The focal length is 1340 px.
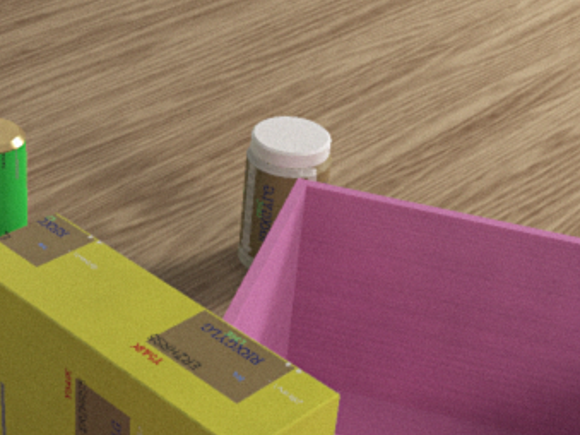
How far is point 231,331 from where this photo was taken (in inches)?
23.55

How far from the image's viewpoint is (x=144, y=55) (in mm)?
1463

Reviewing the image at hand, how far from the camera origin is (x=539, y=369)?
943 millimetres

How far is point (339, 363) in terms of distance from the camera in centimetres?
98.6

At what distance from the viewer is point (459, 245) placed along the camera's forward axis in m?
0.911

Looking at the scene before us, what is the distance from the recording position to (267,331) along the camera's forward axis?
892 millimetres

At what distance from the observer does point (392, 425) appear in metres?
0.969

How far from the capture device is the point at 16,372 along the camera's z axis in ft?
2.073

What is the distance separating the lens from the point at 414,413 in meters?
0.983
